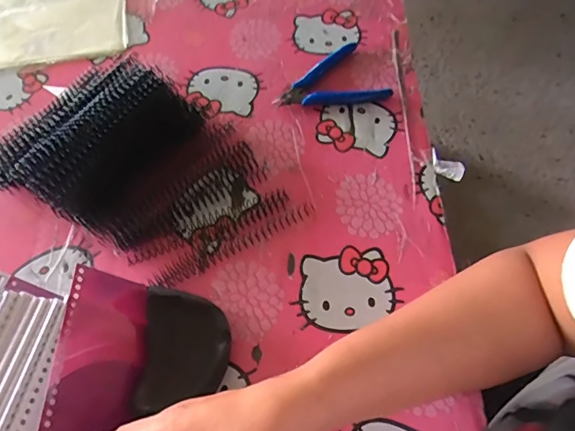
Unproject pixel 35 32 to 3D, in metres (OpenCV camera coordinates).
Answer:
(-0.316, -0.229, 0.540)

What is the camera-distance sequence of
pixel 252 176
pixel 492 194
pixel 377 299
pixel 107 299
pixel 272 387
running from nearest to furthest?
pixel 272 387 < pixel 107 299 < pixel 377 299 < pixel 252 176 < pixel 492 194

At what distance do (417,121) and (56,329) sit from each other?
37.8 cm

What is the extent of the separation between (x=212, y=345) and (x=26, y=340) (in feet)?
0.417

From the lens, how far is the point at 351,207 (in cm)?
41.5

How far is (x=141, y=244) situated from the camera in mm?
391

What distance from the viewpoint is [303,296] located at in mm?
374

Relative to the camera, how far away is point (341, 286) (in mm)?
378

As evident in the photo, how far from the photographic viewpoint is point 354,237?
0.401m

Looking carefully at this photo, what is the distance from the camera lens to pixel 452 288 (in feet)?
1.034

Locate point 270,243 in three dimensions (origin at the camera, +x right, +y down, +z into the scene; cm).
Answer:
(-1.6, 2.5, 39.3)

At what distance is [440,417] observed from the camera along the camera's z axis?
0.330 metres

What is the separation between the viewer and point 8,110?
47.4 cm

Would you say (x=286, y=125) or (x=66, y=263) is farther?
(x=286, y=125)

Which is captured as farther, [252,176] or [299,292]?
[252,176]

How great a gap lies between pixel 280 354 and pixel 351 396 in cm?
10.5

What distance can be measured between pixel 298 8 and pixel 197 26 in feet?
0.416

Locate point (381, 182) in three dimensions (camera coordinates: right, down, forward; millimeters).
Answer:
(90, -32, 424)

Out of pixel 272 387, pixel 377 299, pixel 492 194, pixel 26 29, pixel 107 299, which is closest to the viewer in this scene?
pixel 272 387

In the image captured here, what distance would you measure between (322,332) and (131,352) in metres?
0.151

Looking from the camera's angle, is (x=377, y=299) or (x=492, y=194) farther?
(x=492, y=194)

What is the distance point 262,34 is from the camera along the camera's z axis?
0.520 meters

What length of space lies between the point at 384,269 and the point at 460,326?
10.5 centimetres
